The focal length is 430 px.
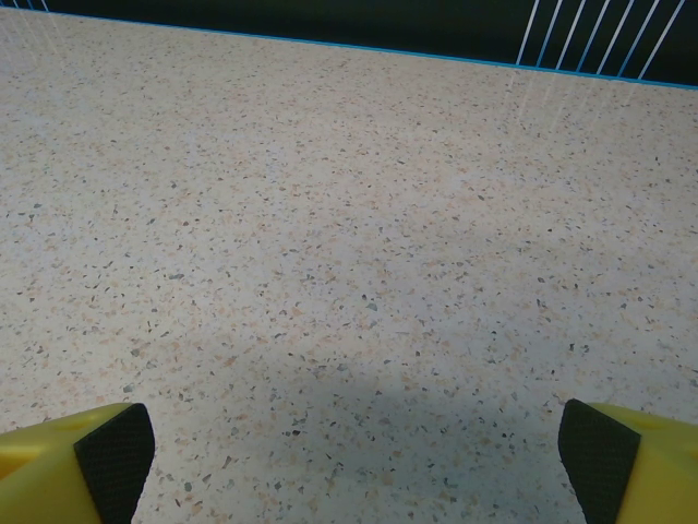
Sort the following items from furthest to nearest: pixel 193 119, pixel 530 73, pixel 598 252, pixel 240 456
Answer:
pixel 530 73 > pixel 193 119 > pixel 598 252 > pixel 240 456

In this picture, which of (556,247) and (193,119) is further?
(193,119)

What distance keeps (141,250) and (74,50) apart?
274mm

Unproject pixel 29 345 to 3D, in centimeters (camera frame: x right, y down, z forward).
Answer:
(-14.6, 3.6, 19.2)

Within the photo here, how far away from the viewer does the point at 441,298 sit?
214 mm

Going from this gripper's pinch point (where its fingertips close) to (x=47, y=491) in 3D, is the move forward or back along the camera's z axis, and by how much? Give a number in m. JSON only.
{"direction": "back", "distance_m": 0.030}

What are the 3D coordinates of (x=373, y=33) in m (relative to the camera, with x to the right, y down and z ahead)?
(0.022, -0.228, 0.416)

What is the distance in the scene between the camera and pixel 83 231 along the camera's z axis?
23.8 cm

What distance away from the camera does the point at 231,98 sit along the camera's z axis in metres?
0.333

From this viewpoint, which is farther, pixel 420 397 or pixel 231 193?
pixel 231 193

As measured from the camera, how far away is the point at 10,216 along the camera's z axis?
24.4 centimetres

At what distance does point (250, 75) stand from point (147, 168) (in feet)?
0.443

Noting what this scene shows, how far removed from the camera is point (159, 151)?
0.941 ft

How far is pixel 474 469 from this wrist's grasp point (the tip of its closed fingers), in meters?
0.095

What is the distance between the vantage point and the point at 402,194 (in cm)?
26.4

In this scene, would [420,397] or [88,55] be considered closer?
[420,397]

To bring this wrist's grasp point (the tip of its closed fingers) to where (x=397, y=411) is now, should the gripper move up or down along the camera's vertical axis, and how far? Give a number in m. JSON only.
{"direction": "down", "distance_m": 0.025}

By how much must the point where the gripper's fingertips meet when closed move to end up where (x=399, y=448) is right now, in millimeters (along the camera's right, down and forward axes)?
(18, 37, 75)

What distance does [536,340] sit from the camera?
0.657 feet

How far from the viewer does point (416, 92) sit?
0.346m

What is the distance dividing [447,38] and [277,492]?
408 mm

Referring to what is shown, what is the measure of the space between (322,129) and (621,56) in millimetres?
292

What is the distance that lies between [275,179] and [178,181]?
0.200 feet

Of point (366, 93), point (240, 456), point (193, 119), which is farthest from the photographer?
point (366, 93)

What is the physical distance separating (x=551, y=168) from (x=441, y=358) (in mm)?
169

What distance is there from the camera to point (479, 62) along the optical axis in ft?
1.253

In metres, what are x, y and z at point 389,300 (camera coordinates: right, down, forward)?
(0.020, 0.017, 0.213)
